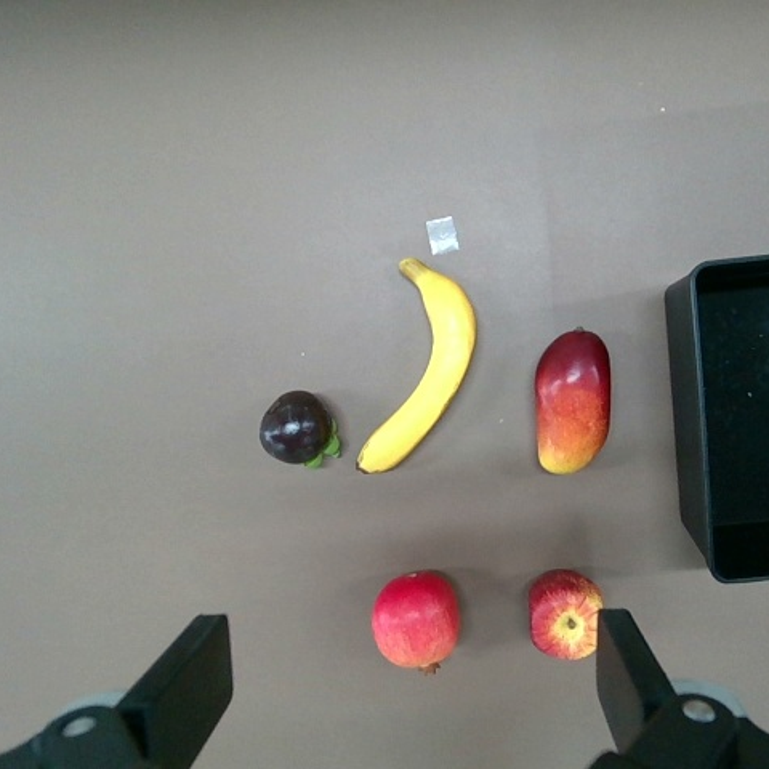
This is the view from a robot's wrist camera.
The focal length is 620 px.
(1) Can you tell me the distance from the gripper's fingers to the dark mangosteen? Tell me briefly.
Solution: Close to 36.9 centimetres.
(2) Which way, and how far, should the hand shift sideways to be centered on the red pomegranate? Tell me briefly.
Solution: 2.3 centimetres to the left to line up with the red pomegranate.
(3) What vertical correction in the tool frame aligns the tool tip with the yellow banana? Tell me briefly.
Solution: A correction of 3.5 centimetres up.
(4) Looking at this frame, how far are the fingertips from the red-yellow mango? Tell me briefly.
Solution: Distance is 35.5 centimetres.
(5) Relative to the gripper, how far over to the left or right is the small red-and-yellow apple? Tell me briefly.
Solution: 9.8 centimetres to the right.
